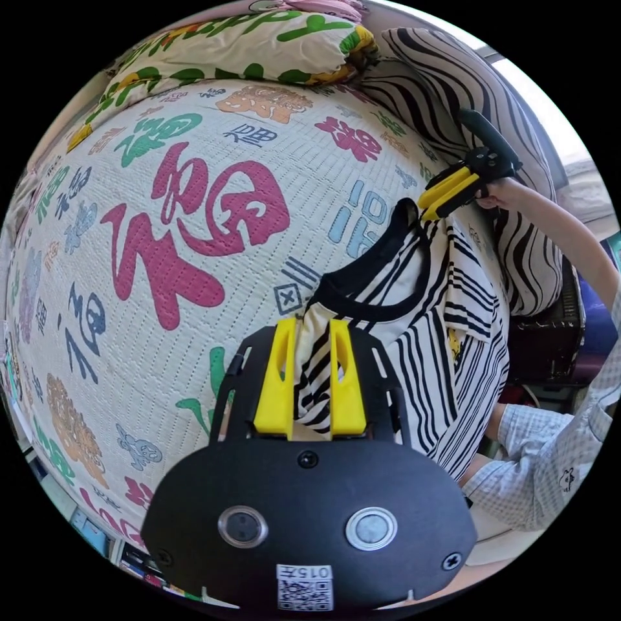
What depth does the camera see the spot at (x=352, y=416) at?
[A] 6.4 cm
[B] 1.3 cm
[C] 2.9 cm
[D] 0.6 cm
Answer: [A]
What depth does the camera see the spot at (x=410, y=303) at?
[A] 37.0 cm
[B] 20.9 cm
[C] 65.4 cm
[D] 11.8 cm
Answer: [B]
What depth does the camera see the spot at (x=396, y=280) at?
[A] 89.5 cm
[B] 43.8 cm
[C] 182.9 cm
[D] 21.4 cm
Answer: [D]
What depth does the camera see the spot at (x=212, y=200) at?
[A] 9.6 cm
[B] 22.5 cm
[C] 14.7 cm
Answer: [C]
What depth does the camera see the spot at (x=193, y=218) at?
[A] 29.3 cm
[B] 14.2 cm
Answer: [B]
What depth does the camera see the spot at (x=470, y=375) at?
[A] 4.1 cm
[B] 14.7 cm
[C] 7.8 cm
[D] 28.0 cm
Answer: [D]
